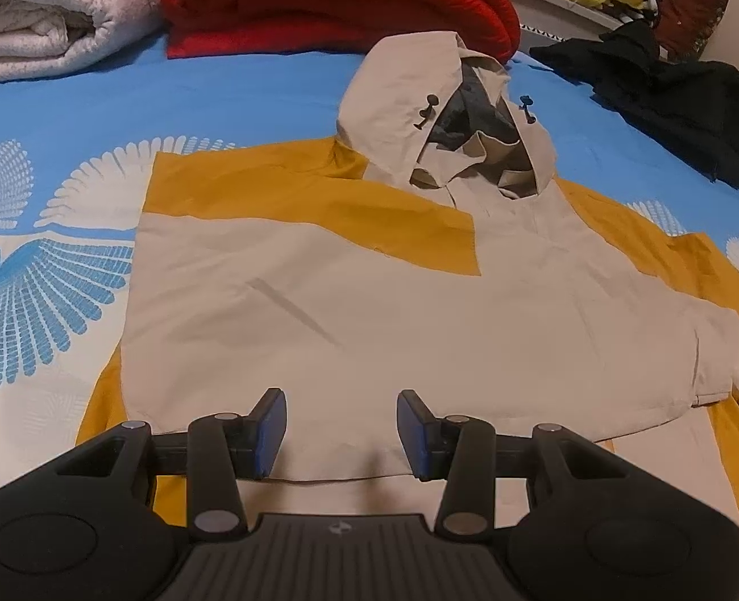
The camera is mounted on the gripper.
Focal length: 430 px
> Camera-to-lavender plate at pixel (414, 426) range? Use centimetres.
I can't find the lavender plate in this picture.
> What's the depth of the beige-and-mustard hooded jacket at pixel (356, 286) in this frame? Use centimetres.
30.3 cm.
